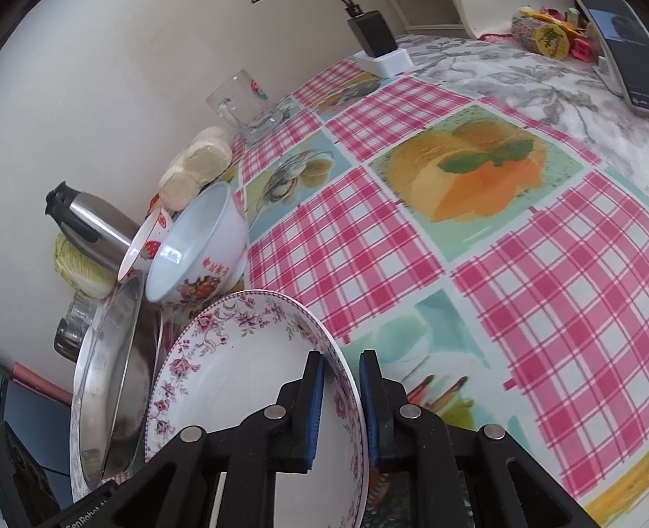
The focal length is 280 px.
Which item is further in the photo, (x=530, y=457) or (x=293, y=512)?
(x=293, y=512)

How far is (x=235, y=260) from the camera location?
19.8cm

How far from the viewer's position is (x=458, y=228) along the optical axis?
136 mm

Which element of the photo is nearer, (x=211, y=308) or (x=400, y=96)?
(x=211, y=308)

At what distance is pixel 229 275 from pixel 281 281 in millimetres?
41

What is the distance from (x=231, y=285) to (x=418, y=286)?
14.8 cm

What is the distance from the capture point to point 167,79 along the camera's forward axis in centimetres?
43.8

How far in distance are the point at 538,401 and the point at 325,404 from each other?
95 mm

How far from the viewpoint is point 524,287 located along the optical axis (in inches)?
3.93

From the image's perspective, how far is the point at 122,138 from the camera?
1.580ft

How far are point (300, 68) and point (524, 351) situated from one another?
65.2cm

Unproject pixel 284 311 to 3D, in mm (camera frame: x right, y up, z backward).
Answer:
(-21, -25, -144)

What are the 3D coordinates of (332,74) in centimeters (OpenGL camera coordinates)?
(1.0, 35.3, -42.6)

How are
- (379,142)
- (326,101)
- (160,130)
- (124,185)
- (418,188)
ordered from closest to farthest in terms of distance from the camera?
(418,188) < (379,142) < (326,101) < (160,130) < (124,185)

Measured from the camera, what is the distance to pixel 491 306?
10.5 cm

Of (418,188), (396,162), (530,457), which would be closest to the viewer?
(530,457)

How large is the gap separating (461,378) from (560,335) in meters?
0.048

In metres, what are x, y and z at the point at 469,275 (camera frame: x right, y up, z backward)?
(0.069, -0.004, -0.119)

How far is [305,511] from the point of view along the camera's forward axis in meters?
0.087

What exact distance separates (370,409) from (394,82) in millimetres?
345

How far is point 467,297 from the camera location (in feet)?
0.375

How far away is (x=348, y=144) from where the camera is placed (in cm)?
24.6
